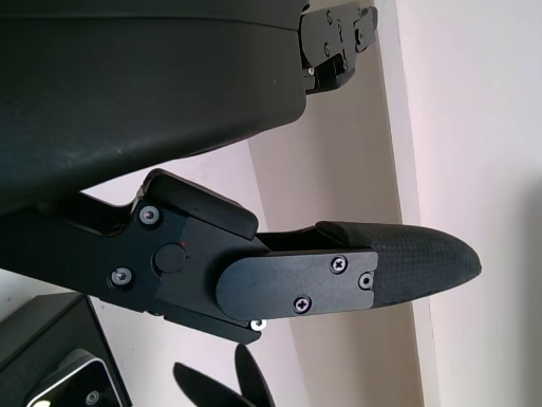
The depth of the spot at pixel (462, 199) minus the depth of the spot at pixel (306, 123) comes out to 3.1 inches.
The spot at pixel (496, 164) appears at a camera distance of 23.2 inches.
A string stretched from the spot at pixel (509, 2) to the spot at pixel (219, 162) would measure 16.3 inches.
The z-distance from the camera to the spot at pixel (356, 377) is 25.5 inches.
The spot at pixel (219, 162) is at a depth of 18.5 inches.
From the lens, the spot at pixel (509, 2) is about 20.3 inches away.
